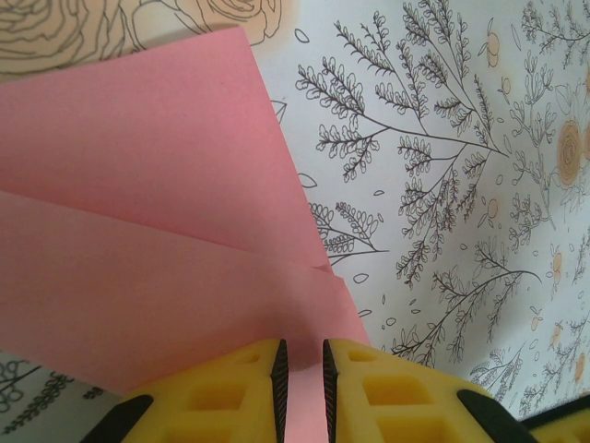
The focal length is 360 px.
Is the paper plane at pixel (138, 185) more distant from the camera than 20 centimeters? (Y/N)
N
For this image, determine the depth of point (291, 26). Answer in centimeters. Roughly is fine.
9 centimeters
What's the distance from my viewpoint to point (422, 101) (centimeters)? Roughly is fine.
12 centimeters
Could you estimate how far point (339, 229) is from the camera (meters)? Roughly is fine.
0.11 meters
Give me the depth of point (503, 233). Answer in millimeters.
170 millimeters
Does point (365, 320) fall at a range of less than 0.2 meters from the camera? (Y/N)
Y
